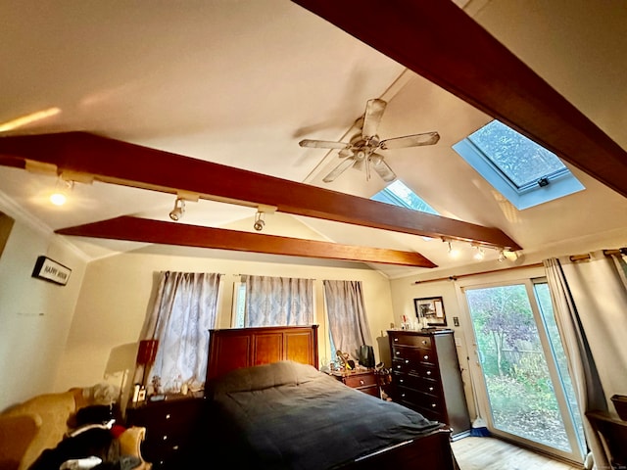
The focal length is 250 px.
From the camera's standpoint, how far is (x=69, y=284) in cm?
270

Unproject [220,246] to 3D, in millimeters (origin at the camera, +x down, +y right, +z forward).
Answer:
(132, -1082, 2875)

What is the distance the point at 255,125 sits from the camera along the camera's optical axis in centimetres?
164

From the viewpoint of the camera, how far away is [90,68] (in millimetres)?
954

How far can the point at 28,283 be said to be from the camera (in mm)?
1986

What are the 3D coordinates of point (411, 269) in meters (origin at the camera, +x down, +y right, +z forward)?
(0.65, 1.85, 4.62)

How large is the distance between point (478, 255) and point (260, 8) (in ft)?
9.73

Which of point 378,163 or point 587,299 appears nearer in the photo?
point 378,163

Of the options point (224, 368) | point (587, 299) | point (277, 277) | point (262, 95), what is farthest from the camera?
point (277, 277)

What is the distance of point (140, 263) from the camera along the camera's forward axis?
3320 millimetres

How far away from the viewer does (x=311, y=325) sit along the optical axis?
157 inches

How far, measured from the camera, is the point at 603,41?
1.21 meters

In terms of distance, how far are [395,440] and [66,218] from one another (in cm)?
313

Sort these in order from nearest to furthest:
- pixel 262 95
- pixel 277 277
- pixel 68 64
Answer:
pixel 68 64, pixel 262 95, pixel 277 277

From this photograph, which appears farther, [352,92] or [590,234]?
[590,234]

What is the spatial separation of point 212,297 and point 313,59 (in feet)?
10.4

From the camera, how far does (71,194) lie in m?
1.76

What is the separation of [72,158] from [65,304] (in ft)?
7.58

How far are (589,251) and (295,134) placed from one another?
3195 mm

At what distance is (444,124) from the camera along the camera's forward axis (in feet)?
6.89

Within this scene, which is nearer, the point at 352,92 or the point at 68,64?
the point at 68,64

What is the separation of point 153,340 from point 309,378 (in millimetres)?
2003

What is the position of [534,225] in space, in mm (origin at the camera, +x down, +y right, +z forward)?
(-101, 2407, 2682)
